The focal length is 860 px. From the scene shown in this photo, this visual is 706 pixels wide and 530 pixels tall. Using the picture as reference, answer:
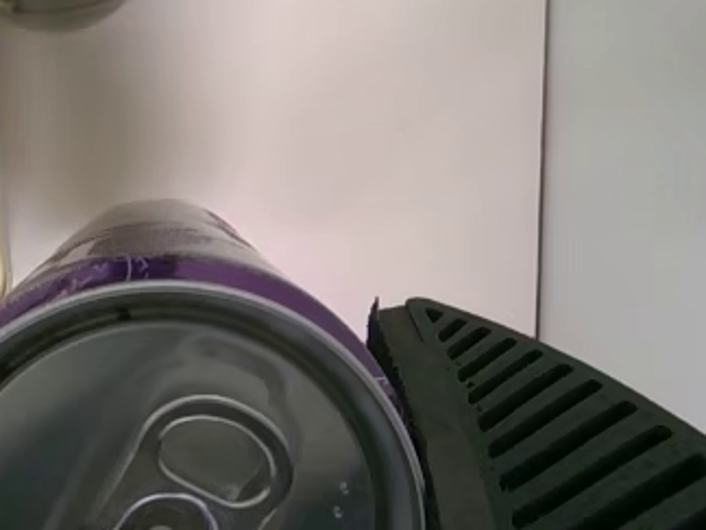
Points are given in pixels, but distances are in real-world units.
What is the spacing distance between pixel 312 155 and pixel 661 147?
0.115 meters

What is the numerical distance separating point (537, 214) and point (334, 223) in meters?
0.084

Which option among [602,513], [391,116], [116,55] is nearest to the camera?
[602,513]

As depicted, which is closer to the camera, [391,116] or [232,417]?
[232,417]

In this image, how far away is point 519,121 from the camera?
33.9 cm

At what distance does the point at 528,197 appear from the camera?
0.343m

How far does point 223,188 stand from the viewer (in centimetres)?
29.6

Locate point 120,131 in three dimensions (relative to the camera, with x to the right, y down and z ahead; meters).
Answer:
(-0.078, -0.045, 0.282)

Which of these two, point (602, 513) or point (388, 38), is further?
point (388, 38)

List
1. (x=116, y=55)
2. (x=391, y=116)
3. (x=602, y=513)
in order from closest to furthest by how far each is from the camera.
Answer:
(x=602, y=513) < (x=116, y=55) < (x=391, y=116)

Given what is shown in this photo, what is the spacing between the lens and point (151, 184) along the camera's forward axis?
286mm

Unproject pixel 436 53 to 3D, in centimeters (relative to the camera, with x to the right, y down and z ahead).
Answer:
(3.0, -7.8, 32.4)

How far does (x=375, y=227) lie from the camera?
1.047ft

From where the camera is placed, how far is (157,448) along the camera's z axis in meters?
0.084

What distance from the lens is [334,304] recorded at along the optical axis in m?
0.315

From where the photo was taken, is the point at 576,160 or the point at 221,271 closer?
the point at 221,271

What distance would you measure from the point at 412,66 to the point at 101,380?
256mm

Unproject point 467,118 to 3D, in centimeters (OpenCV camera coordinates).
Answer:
(4.2, -5.5, 33.1)

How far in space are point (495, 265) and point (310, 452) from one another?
0.851 feet

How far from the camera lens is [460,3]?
1.071 ft

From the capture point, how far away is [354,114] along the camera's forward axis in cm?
31.3

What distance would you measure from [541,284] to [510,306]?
1.6cm

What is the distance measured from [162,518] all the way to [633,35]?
10.60 inches
